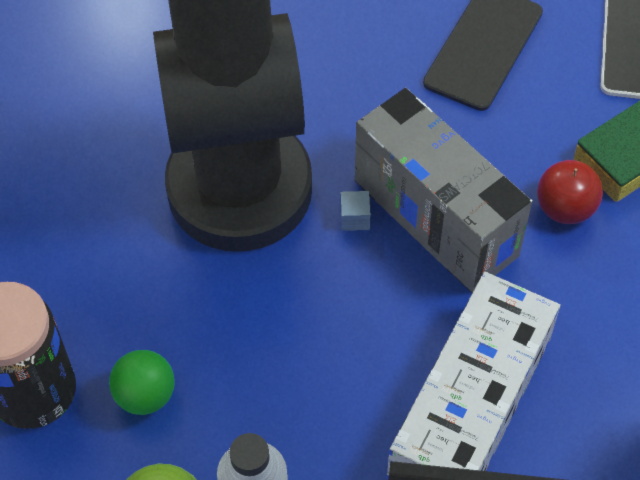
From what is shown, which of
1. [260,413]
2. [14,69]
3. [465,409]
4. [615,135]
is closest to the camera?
[465,409]

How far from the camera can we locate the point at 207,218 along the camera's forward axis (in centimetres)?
128.6

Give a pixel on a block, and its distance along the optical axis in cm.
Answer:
(355,210), 129.8 cm

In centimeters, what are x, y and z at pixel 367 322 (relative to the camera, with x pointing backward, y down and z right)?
(-126.8, 7.6, 4.4)

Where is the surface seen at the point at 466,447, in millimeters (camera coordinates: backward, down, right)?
(-1131, 170, 120)

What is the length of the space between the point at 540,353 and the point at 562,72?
1.118 feet

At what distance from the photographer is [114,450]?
1205 mm

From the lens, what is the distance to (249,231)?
4.197 ft

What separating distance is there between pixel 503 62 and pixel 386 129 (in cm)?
21.5

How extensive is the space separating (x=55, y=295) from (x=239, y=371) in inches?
7.51

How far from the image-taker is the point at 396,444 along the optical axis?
1132mm

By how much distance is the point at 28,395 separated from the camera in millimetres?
1154

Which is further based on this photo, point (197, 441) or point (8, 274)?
point (8, 274)

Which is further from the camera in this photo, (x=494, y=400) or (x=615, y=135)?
(x=615, y=135)

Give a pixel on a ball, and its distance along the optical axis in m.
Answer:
(141, 382), 1.179 m

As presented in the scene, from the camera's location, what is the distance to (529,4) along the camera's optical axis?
145.1 centimetres

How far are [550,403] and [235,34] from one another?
16.94 inches

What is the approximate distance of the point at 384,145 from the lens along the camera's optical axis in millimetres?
1249

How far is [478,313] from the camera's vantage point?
119.4cm
